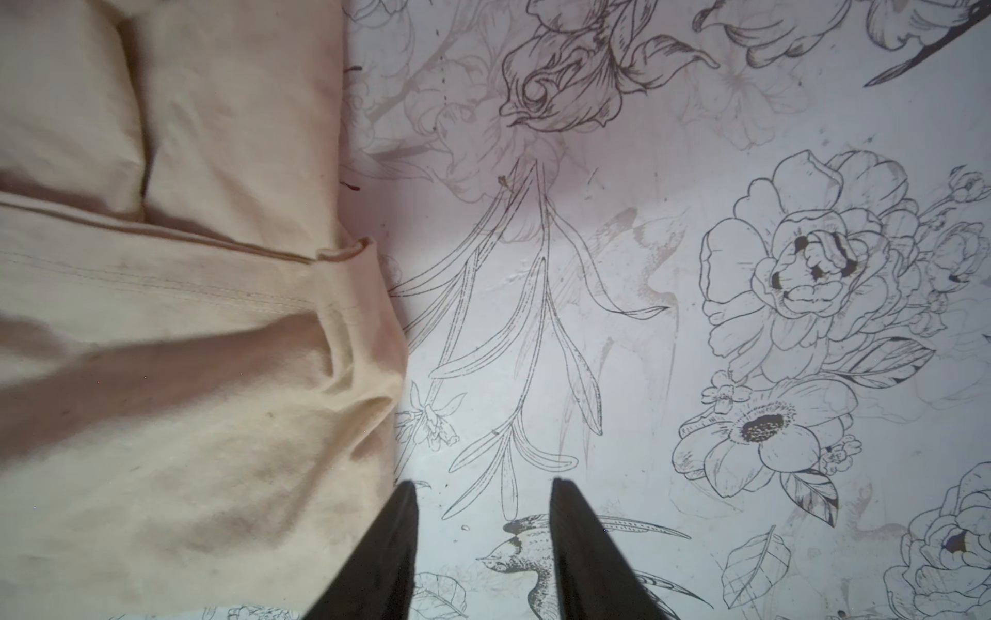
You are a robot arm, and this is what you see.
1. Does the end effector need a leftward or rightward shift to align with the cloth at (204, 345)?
Left
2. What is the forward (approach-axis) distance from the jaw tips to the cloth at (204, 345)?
About 0.062 meters
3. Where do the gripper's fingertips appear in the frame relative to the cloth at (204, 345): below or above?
Below
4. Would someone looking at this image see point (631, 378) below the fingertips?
No
